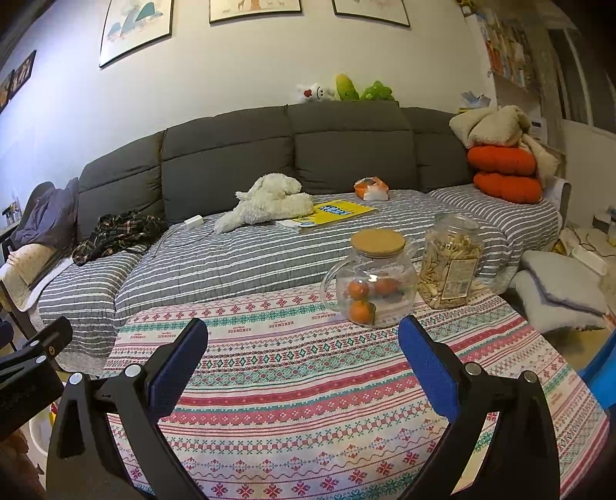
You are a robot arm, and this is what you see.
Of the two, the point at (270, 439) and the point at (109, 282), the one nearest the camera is the point at (270, 439).
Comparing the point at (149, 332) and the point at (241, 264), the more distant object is the point at (241, 264).
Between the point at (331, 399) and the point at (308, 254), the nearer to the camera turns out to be the point at (331, 399).
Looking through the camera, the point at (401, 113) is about 36.8 inches away.
